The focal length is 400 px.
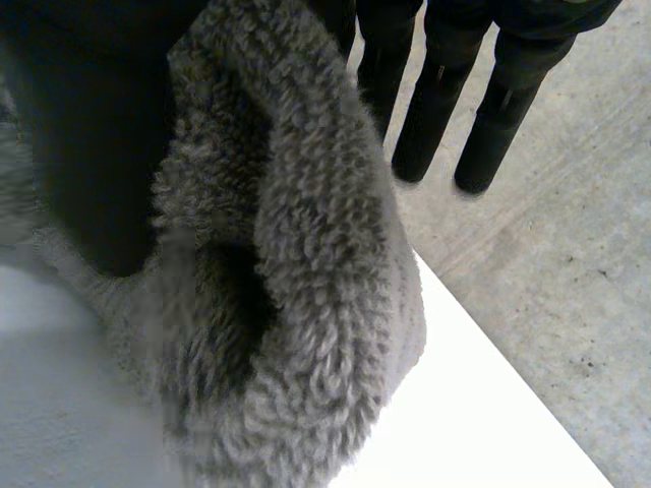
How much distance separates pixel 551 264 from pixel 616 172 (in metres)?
0.14

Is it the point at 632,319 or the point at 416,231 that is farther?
the point at 416,231

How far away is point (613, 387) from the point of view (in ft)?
1.61

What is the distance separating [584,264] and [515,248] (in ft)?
0.28

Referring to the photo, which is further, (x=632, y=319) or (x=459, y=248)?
(x=459, y=248)

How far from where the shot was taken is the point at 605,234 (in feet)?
1.69

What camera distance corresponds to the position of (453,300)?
57.1cm

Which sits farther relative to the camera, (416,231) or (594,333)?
(416,231)

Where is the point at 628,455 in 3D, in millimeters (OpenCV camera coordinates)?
(365, 257, 474)

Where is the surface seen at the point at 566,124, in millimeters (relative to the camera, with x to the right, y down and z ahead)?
(341, -162, 555)

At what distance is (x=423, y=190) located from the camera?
0.65 metres

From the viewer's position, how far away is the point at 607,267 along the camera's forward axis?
509 mm

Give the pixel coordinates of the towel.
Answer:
(305, 295)

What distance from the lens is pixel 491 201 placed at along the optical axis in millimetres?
592

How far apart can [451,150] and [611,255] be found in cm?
26.3

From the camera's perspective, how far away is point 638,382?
478 mm

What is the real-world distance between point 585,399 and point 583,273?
15.8 centimetres

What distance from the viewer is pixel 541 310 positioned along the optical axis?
540mm
